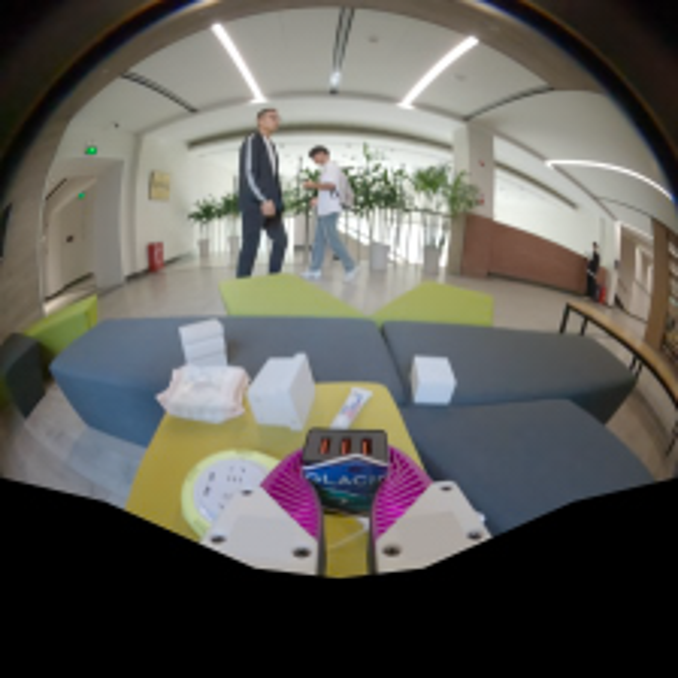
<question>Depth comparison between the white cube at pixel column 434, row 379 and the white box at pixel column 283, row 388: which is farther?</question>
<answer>white cube</answer>
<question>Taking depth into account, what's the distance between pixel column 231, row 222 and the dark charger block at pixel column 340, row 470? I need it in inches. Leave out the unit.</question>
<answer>247.1</answer>
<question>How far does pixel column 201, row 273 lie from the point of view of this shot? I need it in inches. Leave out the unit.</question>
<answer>143.6</answer>
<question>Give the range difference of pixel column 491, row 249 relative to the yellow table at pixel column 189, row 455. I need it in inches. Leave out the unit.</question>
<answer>157.8</answer>
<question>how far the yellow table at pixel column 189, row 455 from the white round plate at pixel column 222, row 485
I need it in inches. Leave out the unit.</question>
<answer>4.9</answer>
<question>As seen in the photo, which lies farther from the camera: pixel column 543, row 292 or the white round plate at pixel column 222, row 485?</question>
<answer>pixel column 543, row 292</answer>
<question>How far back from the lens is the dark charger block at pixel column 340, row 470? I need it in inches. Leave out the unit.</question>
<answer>4.5</answer>
